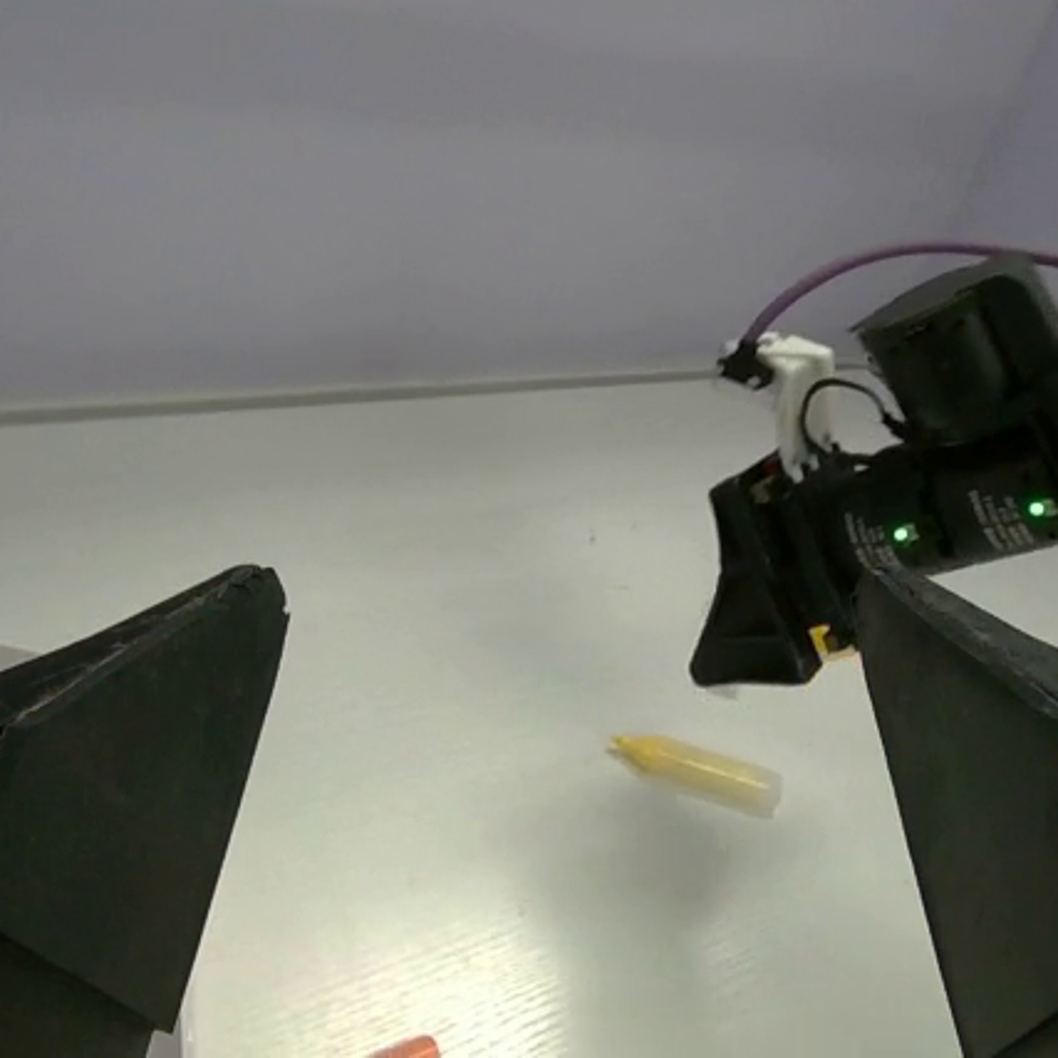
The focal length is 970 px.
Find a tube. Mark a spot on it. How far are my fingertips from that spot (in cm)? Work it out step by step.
Where the fingertips would meet: pixel (566, 583), depth ≈ 14.9 cm
Tube: pixel (697, 776), depth ≈ 56.6 cm
Ahead = object depth − fingertip depth = 56.6 − 14.9 = 41.7 cm
Right of the fingertips ≈ 6.0 cm
Down from the fingertips ≈ 15.9 cm
Distance = √(ahead² + right² + down²) = √(41.7² + 6.0² + 15.9²) = 45.0 cm
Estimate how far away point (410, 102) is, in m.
0.698
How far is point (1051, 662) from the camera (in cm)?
10.0
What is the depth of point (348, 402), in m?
0.786
